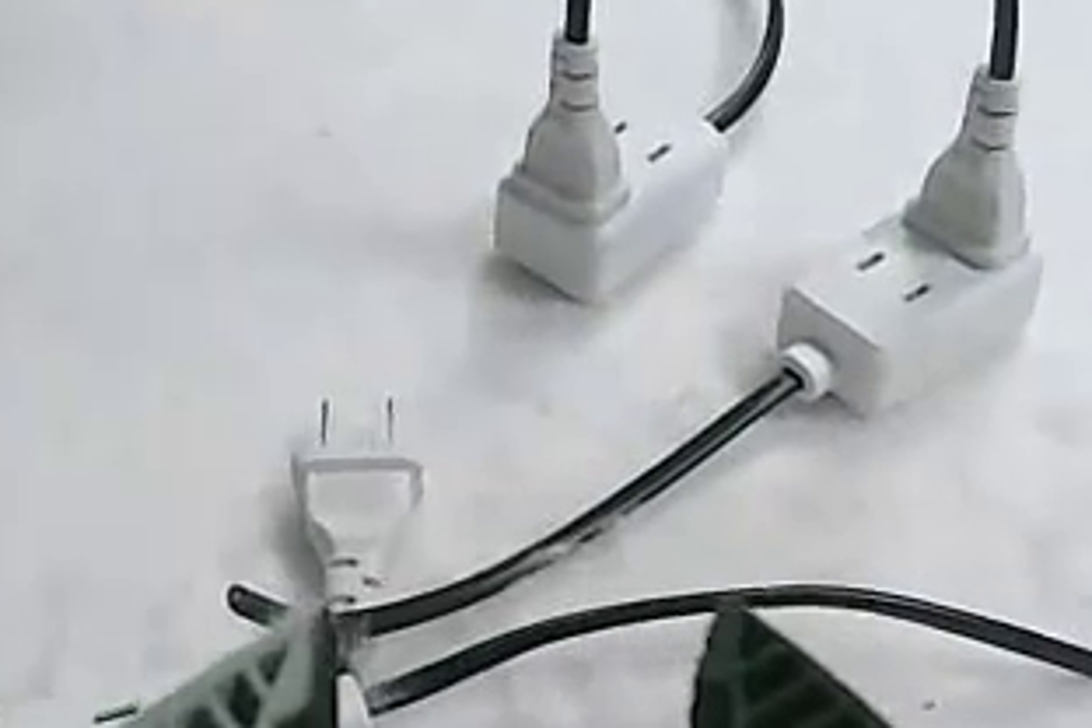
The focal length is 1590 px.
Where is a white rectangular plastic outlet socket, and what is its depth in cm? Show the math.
Position in the image: (897, 313)
Endpoints: (871, 228), (946, 378)
Size in pixels = √((946 − 871)² + (378 − 228)²) = 168 px
True size ≈ 2.9 cm
Distance = focal length × true size / size in pixels = 1590 × 2.9 / 168 = 27.4 cm
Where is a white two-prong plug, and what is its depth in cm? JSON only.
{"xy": [603, 197], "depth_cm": 27.9}
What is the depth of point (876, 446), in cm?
26.7
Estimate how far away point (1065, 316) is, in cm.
28.4
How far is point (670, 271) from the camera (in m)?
0.29
